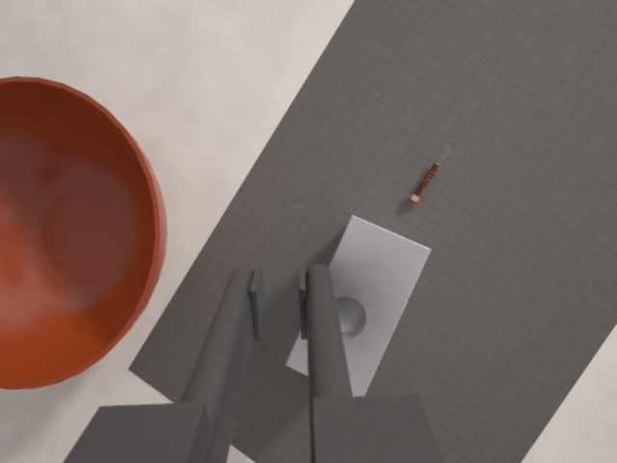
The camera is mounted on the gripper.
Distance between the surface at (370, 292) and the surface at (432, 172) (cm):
11.1
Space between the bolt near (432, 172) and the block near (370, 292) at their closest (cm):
2.9
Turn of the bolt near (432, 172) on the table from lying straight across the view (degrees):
57
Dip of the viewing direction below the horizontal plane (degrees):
84
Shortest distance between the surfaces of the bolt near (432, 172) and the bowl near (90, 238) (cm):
16.2
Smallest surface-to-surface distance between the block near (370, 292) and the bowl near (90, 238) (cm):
8.9
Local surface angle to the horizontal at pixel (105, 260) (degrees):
0
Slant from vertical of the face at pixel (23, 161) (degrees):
43
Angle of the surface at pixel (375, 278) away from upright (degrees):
90
